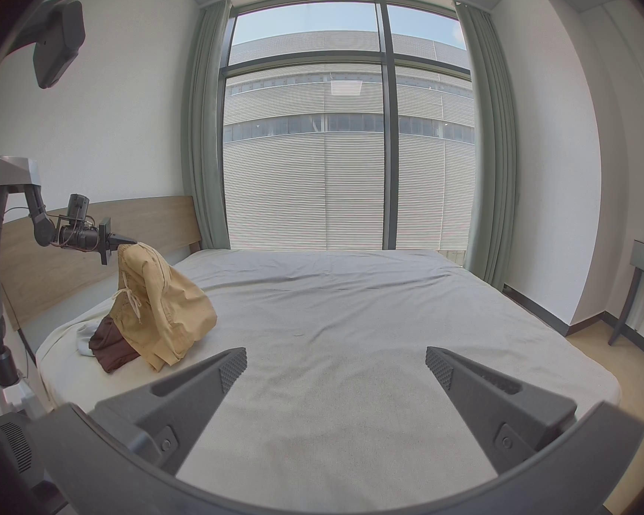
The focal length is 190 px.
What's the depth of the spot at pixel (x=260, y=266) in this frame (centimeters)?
116.7 centimeters
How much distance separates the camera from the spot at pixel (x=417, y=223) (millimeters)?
1413 millimeters
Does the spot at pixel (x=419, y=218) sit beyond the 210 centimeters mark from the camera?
no
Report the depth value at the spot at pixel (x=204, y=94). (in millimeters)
1135 millimeters
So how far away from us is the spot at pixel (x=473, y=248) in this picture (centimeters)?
128.2 centimeters
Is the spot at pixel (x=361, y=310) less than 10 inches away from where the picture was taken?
no
